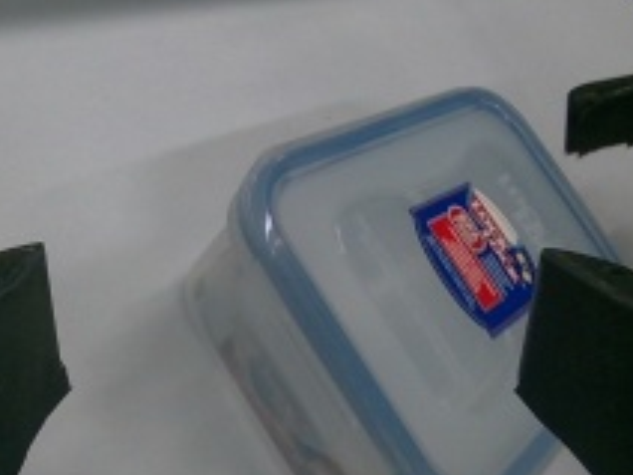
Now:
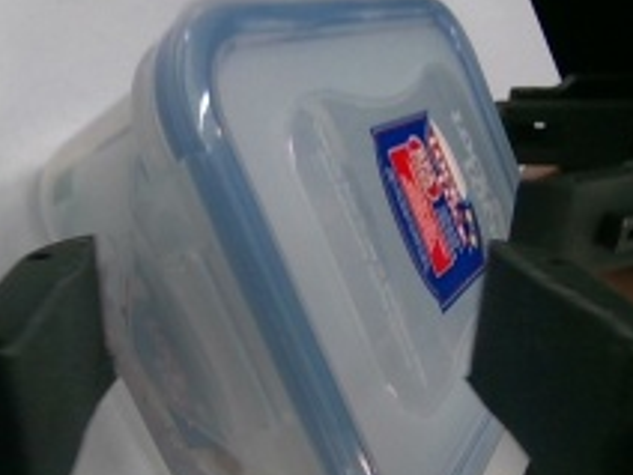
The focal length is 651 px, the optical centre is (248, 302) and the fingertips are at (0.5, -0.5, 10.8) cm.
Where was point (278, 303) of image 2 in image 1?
[335, 346]
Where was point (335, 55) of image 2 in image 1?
[375, 162]
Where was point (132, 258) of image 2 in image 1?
[245, 329]
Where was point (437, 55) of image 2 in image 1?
[481, 133]
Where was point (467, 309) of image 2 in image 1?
[516, 331]
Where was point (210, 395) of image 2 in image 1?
[307, 417]
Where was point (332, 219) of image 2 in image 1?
[378, 284]
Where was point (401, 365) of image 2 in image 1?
[450, 382]
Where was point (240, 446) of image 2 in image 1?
[334, 452]
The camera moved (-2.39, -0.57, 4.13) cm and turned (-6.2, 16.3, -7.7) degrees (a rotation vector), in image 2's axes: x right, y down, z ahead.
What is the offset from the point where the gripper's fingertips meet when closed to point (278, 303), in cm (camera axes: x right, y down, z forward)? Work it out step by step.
Same point in image 1: (335, 346)
Lens distortion: small
With the camera's turn undone = (335, 346) rotated by (6.2, -16.3, 7.7) degrees = (147, 274)
Disparity in x = 147 - 278 = -131 px
Pixels from centre = 147 - 248 = -101 px
Depth = (focal length × move right - pixels from centre × move ahead) / disparity = (651 × (-2.39) - (-101) × 4.13) / (-131) = (-1555.89 - (-417.13)) / (-131) = -1138.76 / (-131) = 8.7 cm
Right of the camera = (x - centre x) × depth / focal length = (278 - 248) × 8.7 / 651 = 0.4 cm
Down from the camera = (y - centre y) × depth / focal length = (303 - 302) × 8.7 / 651 = 0.0 cm
Offset = (right, down, depth) - fingertips = (0.4, 0.0, 8.7) - (0.5, -0.5, 10.8) = (-0.1, 0.5, -2.1) cm
If I closed now, would that point be between the fingertips? yes
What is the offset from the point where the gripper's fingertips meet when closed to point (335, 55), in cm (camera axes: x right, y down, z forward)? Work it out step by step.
Same point in image 1: (375, 162)
Lens distortion: small
With the camera's turn undone = (375, 162) rotated by (6.2, -16.3, 7.7) degrees = (212, 96)
Disparity in x = 212 - 335 = -123 px
Pixels from centre = 212 - 248 = -36 px
Depth = (focal length × move right - pixels from centre × move ahead) / disparity = (651 × (-2.39) - (-36) × 4.13) / (-123) = (-1555.89 - (-148.68)) / (-123) = -1407.21 / (-123) = 11.4 cm
Right of the camera = (x - centre x) × depth / focal length = (335 - 248) × 11.4 / 651 = 1.5 cm
Down from the camera = (y - centre y) × depth / focal length = (55 - 302) × 11.4 / 651 = -4.3 cm
Offset = (right, down, depth) - fingertips = (1.5, -4.3, 11.4) - (0.5, -0.5, 10.8) = (1.0, -3.8, 0.6) cm
If I closed now, would that point be between the fingertips? no
